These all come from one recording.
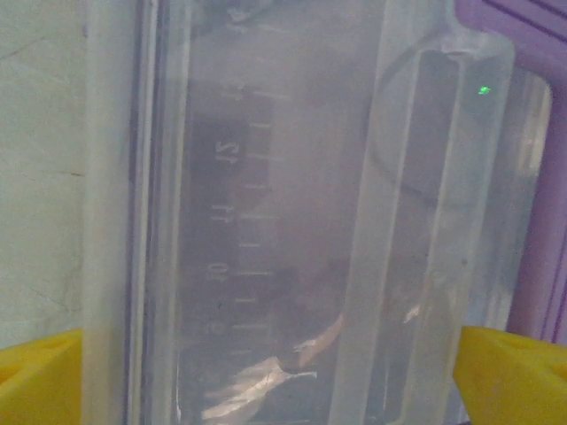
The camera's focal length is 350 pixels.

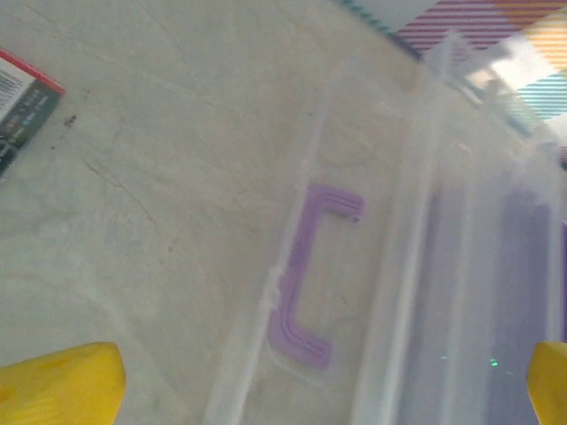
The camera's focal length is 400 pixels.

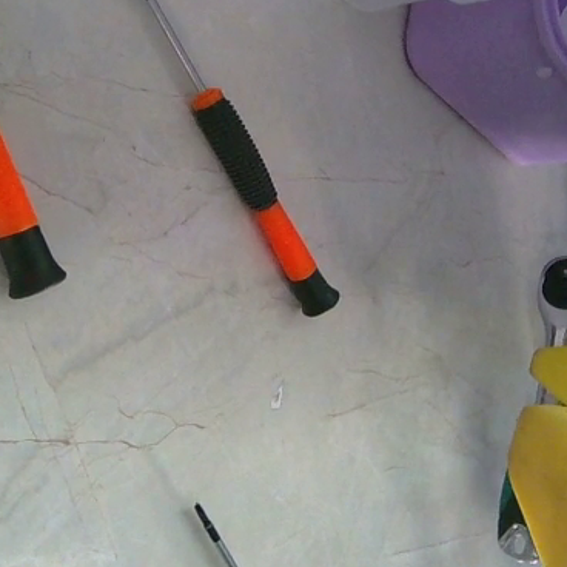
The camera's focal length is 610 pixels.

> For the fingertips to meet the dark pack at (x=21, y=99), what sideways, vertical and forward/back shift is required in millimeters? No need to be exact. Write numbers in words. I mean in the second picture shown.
one hundred forty-two millimetres left, then thirty-eight millimetres up, then one hundred twenty-three millimetres forward
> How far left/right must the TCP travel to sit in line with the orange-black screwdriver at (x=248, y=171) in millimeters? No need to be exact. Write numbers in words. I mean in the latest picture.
sixteen millimetres right
